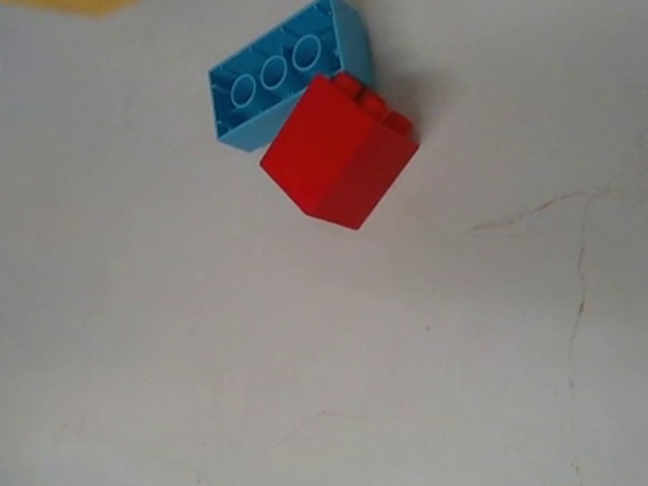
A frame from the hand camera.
Prompt: The red lego: how wide? Reply in plain English.
Response: The breadth of the red lego is about 42 mm.

Prompt: Depth reading at the red lego? Reply in plain English.
Response: In this image, the depth of the red lego is roughly 211 mm.

Prompt: What's the depth of the worktop in this frame? Reply in plain English.
Response: The worktop is at a depth of 219 mm.

